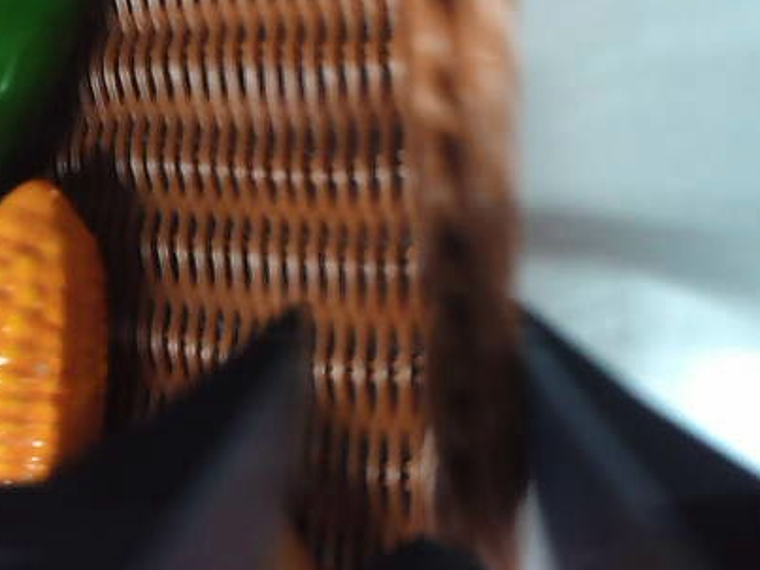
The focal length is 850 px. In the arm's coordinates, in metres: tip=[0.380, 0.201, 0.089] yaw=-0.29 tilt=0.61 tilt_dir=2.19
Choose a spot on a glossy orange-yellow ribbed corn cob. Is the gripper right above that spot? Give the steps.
Glossy orange-yellow ribbed corn cob: at (2, 397)
Where the gripper would land: (420, 362)
Gap right in the image ≈ -0.105 m
Gap up in the image ≈ -0.024 m
Image right, in the arm's axes = (cos(yaw), sin(yaw)) = (cos(-0.29), sin(-0.29)) = (0.958, -0.286)
Image up, in the arm's axes = (-sin(yaw), cos(yaw)) = (0.286, 0.958)
Move = gap right × image right + gap up × image up = -0.105 × (0.958, -0.286) + (-0.024) × (0.286, 0.958) = (-0.107, 0.007) m
New position = tip + move = (0.380, 0.201) + (-0.107, 0.007) = (0.273, 0.208) m
Distance to move = √((-0.107)² + 0.007²) = 0.107 m
Lined up (within 0.02 m)? 0.107 ≥ 0.02, so no
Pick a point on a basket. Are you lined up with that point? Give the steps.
Basket: at (283, 133)
Where the gripper would land: (420, 362)
Gap right in the image ≈ -0.059 m
Gap up in the image ≈ 0.034 m
Image right, in the arm's axes = (cos(yaw), sin(yaw)) = (cos(-0.29), sin(-0.29)) = (0.958, -0.286)
Image up, in the arm's axes = (-sin(yaw), cos(yaw)) = (0.286, 0.958)
Move = gap right × image right + gap up × image up = -0.059 × (0.958, -0.286) + 0.034 × (0.286, 0.958) = (-0.047, 0.049) m
New position = tip + move = (0.380, 0.201) + (-0.047, 0.049) = (0.333, 0.250) m
Distance to move = √((-0.047)² + 0.049²) = 0.068 m
Lined up (within 0.02 m)? 0.068 ≥ 0.02, so no
